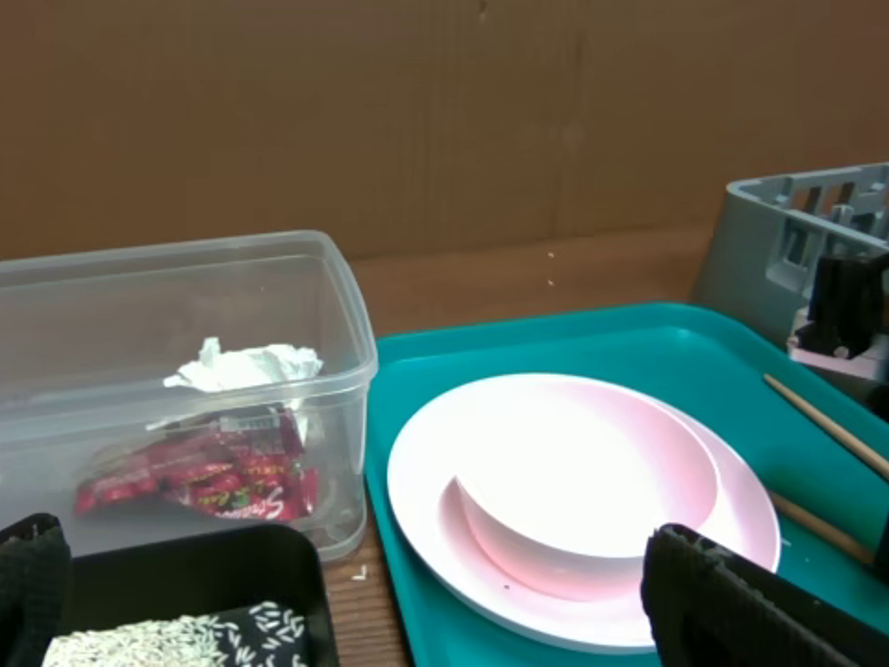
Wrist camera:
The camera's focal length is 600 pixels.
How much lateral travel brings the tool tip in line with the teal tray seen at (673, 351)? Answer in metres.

For the fingers to line up with the teal tray seen at (673, 351), the hand should shift 0.235m to the right.

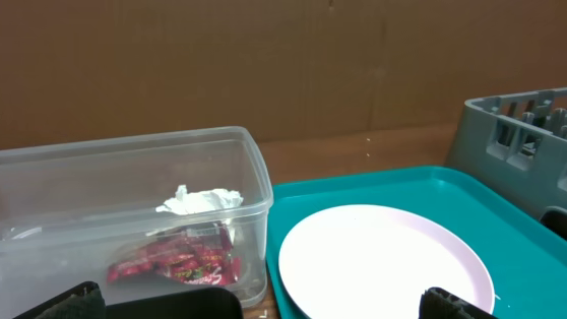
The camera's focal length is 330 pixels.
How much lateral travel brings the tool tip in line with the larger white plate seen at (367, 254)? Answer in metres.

For the fingers to line up with the larger white plate seen at (367, 254), the hand should shift 0.107m to the right.

